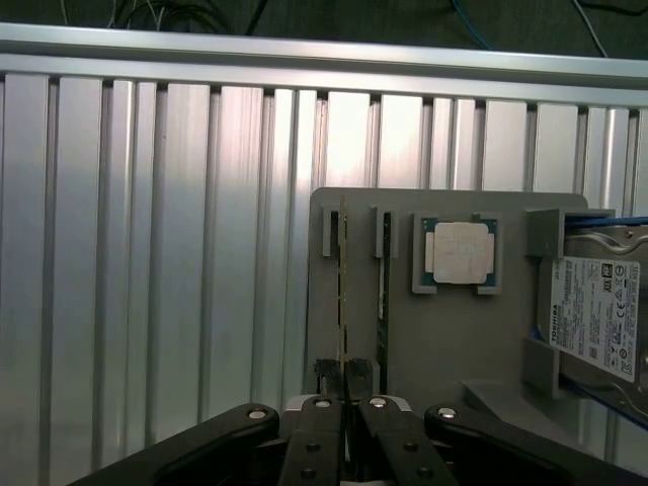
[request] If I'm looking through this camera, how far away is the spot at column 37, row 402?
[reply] 29.9 centimetres
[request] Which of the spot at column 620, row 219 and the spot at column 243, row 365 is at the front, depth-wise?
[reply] the spot at column 620, row 219
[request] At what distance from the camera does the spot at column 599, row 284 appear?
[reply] 22.5 centimetres
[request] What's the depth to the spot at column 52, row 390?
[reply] 29.9 centimetres
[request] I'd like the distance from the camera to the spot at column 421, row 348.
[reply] 29.3 centimetres
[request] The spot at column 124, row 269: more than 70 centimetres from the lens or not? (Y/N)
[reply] N
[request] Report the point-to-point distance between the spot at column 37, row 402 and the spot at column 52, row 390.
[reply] 1.4 centimetres
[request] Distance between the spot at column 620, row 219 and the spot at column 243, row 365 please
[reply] 26.3 centimetres
